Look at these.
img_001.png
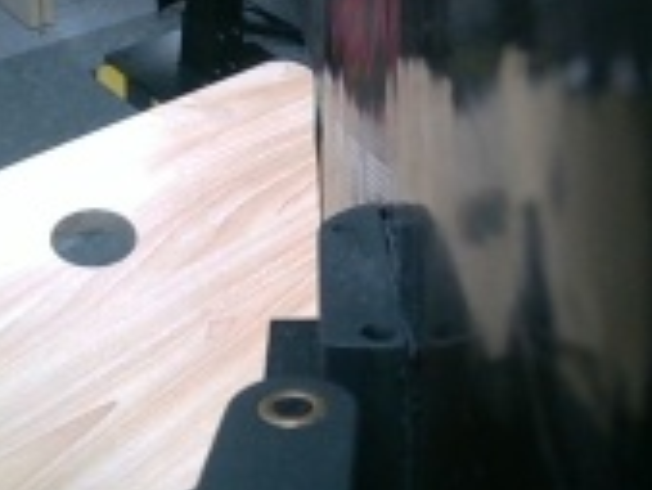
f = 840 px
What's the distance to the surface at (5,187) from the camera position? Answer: 20.4 inches or so.
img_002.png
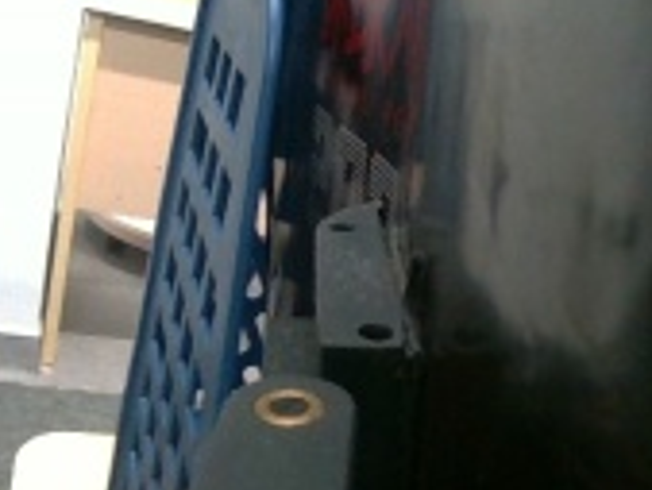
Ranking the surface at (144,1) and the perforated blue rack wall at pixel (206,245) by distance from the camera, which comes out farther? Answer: Farther: the surface at (144,1)
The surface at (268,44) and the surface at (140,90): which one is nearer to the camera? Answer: The surface at (268,44) sits closer.
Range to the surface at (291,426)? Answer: Looks like 2.8 inches.
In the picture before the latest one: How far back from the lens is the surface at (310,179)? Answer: 22.5 inches, roughly.
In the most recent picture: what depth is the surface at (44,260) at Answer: Close to 59.2 inches.
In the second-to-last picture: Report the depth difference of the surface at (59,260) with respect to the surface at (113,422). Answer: That's about 2.8 inches.
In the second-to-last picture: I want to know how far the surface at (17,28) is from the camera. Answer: Depth: 68.2 inches.
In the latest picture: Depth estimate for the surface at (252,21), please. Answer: It's roughly 6.4 inches from the lens.
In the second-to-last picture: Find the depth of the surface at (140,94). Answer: It's 63.6 inches away.
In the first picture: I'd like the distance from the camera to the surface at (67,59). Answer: Around 66.2 inches.
